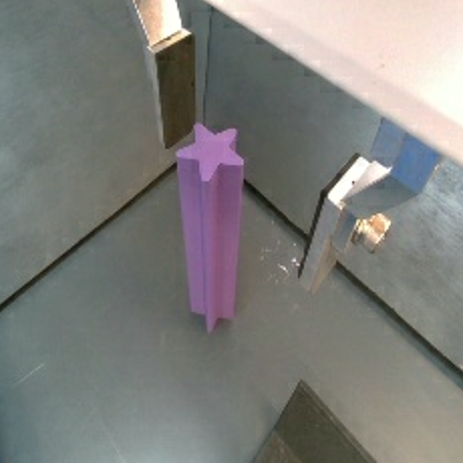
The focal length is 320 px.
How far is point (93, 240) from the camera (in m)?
0.360
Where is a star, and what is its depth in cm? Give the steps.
Location: (212, 149)
Edges: (185, 159), (237, 137)
Apparent size = √((237 - 185)² + (159 - 137)²) = 56 px
True size ≈ 3.7 cm
Depth = focal length · true size / apparent size = 320 · 3.7 / 56 = 21.1 cm
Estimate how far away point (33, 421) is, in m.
0.269
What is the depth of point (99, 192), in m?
0.360
